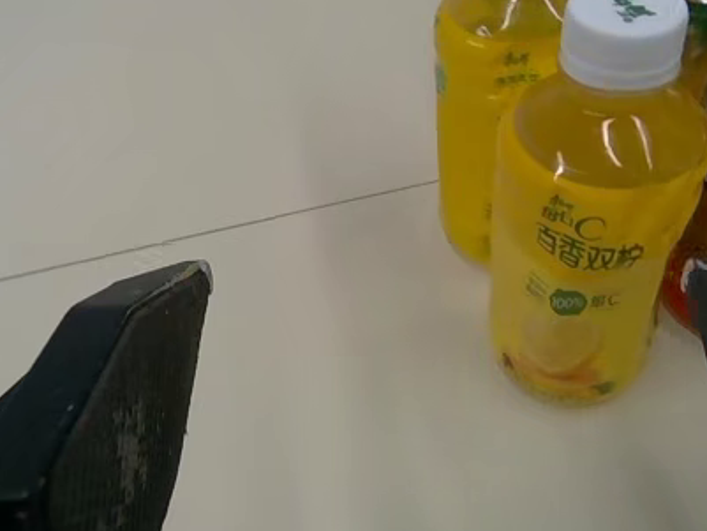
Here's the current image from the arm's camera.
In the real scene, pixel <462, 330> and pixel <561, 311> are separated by 0.082 m, point to point.
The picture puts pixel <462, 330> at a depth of 0.296 m.
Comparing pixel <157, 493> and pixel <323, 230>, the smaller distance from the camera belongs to pixel <157, 493>.
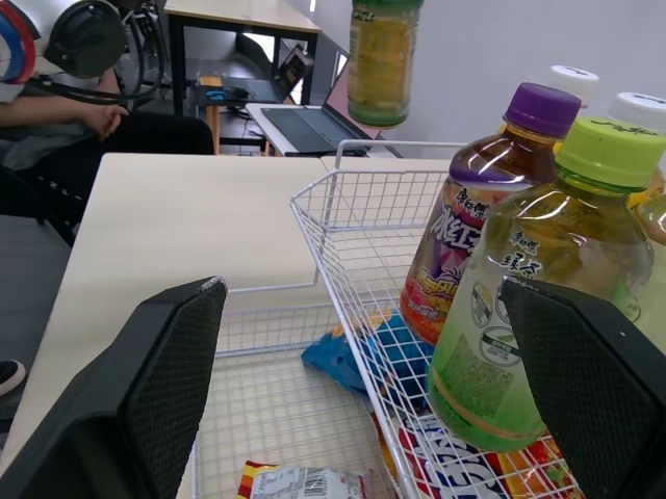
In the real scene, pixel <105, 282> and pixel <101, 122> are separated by 0.766 m, point to point.
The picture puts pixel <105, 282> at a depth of 0.473 m.
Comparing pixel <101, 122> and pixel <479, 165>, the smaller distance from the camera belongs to pixel <479, 165>.
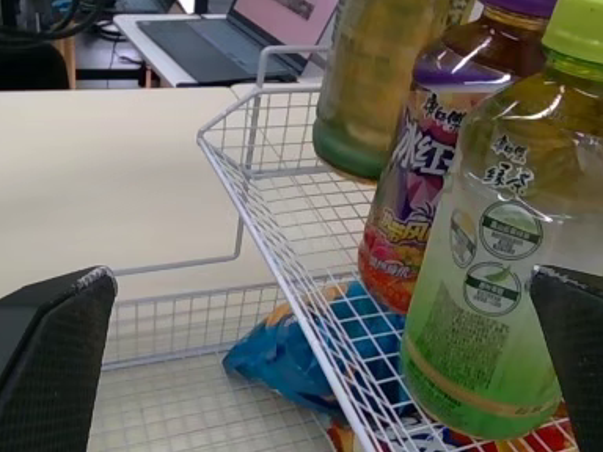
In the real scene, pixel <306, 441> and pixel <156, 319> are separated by 0.151 m, point to point.
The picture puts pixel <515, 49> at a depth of 0.247 m.
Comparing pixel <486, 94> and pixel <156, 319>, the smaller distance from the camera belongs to pixel <486, 94>.
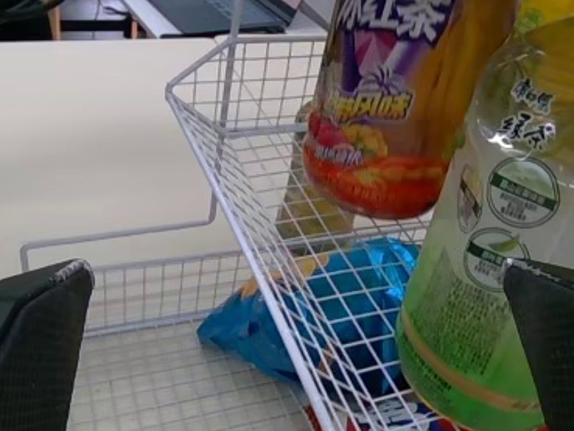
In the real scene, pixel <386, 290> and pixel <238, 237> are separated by 0.150 m, point to point.
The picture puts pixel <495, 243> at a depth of 0.181 m.
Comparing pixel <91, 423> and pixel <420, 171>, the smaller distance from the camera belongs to pixel <420, 171>.
